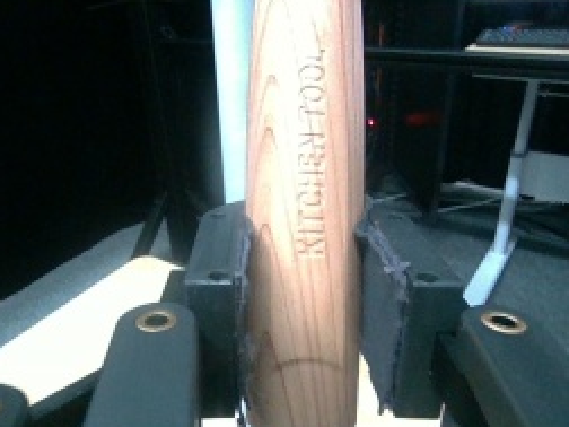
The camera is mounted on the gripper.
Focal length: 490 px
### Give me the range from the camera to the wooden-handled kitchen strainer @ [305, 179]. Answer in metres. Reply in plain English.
In camera coordinates, the wooden-handled kitchen strainer @ [305, 179] has a depth of 0.094 metres.

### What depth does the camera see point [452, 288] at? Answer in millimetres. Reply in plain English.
The camera is separated from point [452, 288] by 76 millimetres.

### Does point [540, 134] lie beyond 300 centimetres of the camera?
no

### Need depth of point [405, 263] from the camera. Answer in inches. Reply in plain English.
From the lens, point [405, 263] is about 3.2 inches away.

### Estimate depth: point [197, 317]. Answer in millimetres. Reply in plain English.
Point [197, 317] is at a depth of 76 millimetres.

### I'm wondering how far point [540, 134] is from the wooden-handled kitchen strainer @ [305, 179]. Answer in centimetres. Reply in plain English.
The estimated distance from point [540, 134] to the wooden-handled kitchen strainer @ [305, 179] is 189.7 centimetres.

